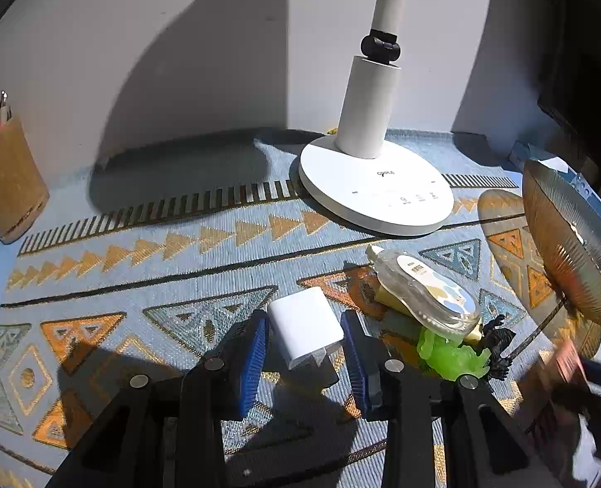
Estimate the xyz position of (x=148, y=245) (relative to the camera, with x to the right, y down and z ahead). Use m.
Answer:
(-0.112, 0.000, 0.165)

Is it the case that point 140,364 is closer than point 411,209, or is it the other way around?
point 140,364

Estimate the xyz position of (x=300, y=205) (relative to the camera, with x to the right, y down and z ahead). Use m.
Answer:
(0.000, -0.032, 0.207)

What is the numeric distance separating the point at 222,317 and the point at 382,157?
21.7 centimetres

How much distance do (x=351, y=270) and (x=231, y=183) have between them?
13.1 centimetres

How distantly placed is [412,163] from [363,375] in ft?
0.794

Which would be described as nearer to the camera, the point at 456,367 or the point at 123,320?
the point at 456,367

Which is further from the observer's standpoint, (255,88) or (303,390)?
(255,88)

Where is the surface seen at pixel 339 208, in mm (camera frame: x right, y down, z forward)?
(30, -27, 190)

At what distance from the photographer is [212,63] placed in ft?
0.648

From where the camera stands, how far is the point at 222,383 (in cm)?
7.1

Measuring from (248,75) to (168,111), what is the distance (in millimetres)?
94

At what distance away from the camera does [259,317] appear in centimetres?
11.2

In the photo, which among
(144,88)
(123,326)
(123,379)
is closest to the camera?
(123,379)

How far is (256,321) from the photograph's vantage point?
0.356 feet

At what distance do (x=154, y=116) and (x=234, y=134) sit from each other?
96 millimetres

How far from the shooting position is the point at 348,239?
186 millimetres

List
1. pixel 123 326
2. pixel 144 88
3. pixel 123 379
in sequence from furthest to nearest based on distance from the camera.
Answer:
1. pixel 144 88
2. pixel 123 326
3. pixel 123 379

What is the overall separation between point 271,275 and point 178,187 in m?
0.129

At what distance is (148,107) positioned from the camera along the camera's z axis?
0.675ft

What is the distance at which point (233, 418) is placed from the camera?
0.205 ft

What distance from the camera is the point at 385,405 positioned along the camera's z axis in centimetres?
6.4

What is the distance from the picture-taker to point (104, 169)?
8.76 inches
